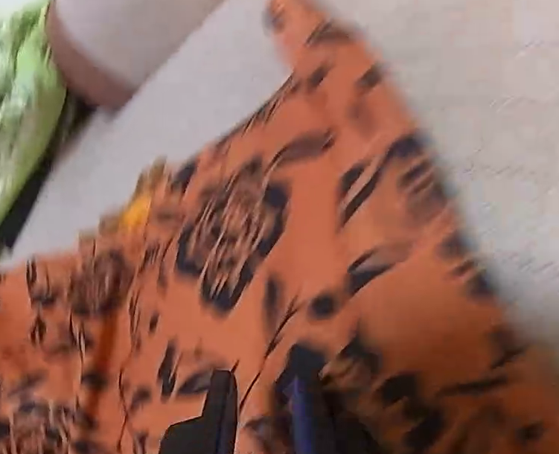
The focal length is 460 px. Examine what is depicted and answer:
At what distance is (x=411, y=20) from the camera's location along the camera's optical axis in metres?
0.231

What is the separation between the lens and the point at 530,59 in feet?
0.530

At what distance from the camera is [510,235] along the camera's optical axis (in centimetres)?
13.8

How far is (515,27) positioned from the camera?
0.569ft

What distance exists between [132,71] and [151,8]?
106 millimetres

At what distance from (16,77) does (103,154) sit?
0.783 ft

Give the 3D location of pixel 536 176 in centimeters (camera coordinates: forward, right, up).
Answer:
(14.1, 8.9, 1.9)

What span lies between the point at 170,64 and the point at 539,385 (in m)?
0.559

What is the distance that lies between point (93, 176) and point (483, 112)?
0.526 meters

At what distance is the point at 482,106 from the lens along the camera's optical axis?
0.172 meters

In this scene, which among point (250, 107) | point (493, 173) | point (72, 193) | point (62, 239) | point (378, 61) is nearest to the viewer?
point (493, 173)

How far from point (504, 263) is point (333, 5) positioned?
0.245m

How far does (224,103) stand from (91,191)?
0.279m

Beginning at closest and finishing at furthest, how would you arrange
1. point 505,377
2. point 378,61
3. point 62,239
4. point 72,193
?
point 505,377 < point 378,61 < point 62,239 < point 72,193

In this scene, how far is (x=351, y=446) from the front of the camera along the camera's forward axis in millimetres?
84

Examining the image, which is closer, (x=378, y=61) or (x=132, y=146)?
(x=378, y=61)

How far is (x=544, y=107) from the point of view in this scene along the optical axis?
148 millimetres

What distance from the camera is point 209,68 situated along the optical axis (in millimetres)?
430

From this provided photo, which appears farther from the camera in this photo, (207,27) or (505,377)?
(207,27)

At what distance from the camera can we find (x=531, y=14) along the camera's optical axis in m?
0.169

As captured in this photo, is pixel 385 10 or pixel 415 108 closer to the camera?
pixel 415 108

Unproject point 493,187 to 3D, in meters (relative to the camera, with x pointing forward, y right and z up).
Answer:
(0.152, 0.077, 0.015)

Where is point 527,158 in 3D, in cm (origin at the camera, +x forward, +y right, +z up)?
(14.6, 8.9, 2.6)
